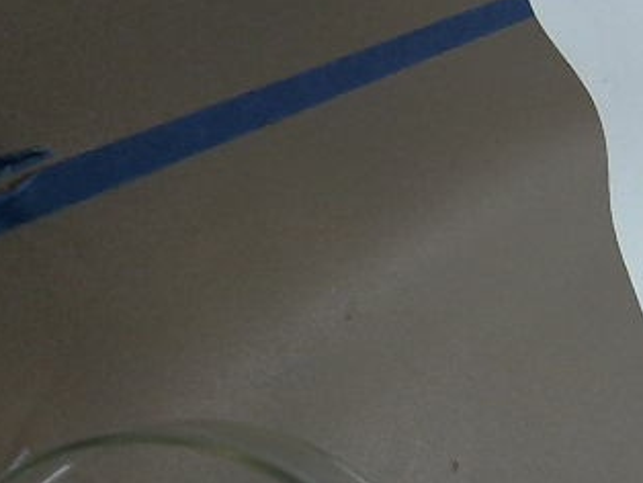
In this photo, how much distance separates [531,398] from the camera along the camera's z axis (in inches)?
12.36

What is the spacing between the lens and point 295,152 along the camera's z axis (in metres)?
0.270

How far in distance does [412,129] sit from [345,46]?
3.4cm

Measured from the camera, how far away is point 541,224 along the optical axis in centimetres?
32.8

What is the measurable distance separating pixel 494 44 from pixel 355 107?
70mm

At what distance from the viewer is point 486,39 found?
0.324m

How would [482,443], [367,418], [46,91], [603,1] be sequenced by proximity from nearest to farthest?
[46,91]
[367,418]
[482,443]
[603,1]

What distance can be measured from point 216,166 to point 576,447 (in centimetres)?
16.3

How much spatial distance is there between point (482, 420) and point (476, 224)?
64 mm

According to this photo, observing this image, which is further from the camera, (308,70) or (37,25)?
(308,70)

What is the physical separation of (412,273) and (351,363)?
1.44 inches

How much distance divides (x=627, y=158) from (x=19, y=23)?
397 millimetres

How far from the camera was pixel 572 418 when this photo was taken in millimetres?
324

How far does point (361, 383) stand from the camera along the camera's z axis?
272mm

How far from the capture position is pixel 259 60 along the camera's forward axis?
0.267 metres

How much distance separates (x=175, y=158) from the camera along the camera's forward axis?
0.812 ft

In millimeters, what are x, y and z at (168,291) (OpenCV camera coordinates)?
(-37, 12, 241)

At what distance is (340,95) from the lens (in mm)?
283

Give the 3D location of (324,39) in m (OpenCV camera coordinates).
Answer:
(0.001, -0.059, 0.282)

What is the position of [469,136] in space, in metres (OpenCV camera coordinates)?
(0.049, -0.035, 0.313)

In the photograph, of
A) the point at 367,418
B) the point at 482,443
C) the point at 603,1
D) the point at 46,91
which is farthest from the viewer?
the point at 603,1

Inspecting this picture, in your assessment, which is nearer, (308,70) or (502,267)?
(308,70)

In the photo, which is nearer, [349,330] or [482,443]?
[349,330]
